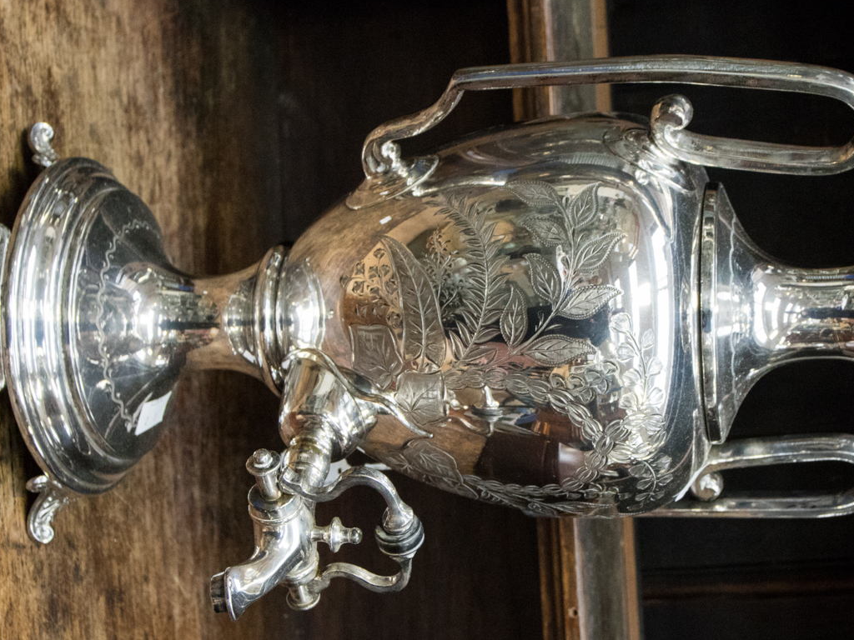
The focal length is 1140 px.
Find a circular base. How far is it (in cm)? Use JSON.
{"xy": [85, 325], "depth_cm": 45.1}
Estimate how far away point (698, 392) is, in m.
0.41
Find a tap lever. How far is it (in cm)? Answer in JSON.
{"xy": [388, 537], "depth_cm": 40.9}
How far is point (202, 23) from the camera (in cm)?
58.7
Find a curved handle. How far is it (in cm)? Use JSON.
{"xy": [667, 74], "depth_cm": 40.8}
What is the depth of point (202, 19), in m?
0.59
